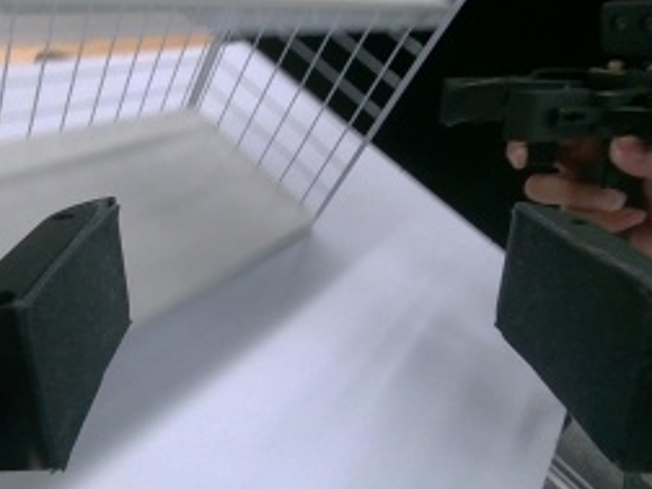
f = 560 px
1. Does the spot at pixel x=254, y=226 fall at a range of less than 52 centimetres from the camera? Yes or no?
yes
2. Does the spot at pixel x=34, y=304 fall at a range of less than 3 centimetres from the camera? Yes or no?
no
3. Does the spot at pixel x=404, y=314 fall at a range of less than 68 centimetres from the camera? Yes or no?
yes
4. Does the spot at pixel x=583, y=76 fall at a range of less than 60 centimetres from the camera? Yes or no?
yes
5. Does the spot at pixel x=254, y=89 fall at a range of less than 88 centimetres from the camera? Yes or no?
yes
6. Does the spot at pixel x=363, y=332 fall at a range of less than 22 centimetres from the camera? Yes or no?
no
